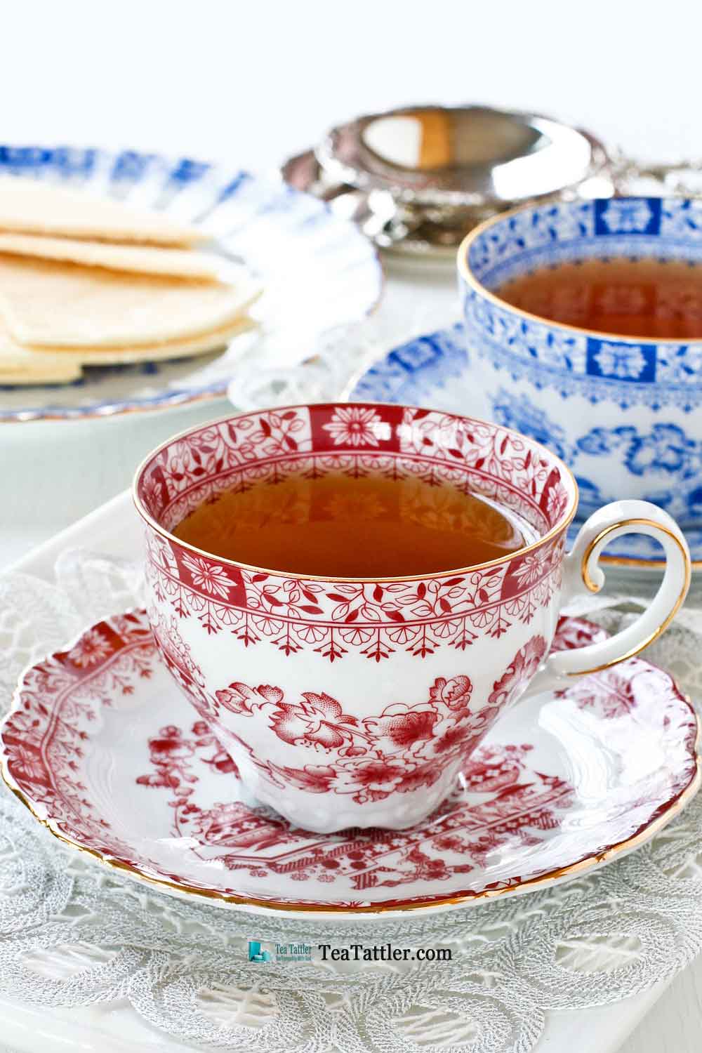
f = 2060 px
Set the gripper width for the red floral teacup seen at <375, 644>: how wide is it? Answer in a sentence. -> It measures about 8.4 centimeters.
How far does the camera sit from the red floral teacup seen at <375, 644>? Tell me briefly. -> 38.8 centimeters.
